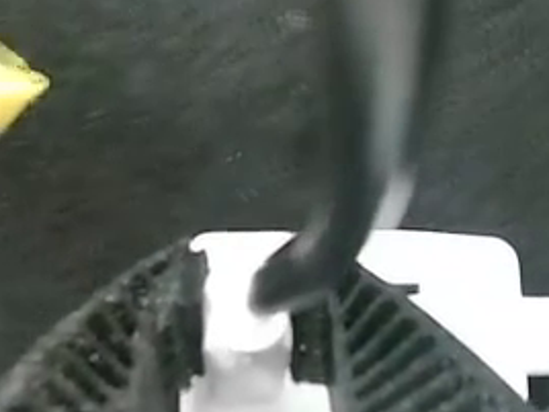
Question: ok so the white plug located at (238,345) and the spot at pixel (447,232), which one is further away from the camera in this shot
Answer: spot at pixel (447,232)

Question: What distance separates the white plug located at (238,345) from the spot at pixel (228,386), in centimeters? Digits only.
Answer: 0.8

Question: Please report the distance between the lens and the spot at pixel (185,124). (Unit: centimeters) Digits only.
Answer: 15.5

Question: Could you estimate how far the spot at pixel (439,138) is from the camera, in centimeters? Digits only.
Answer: 15.3

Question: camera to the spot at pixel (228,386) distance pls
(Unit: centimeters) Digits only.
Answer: 12.7

